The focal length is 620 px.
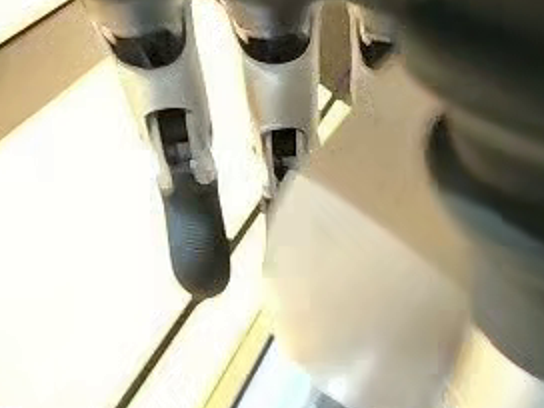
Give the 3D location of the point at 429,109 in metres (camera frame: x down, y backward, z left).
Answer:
(-0.013, -0.092, -0.023)

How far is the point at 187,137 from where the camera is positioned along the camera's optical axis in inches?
4.78

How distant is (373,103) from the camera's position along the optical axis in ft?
0.322

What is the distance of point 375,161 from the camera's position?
0.099 m

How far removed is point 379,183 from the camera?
9.9 centimetres

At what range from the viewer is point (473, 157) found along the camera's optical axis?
0.064m

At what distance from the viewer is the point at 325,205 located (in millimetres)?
104

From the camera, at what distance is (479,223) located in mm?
65

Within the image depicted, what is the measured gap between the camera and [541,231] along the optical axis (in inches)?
2.37

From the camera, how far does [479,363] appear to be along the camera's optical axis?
0.093 meters
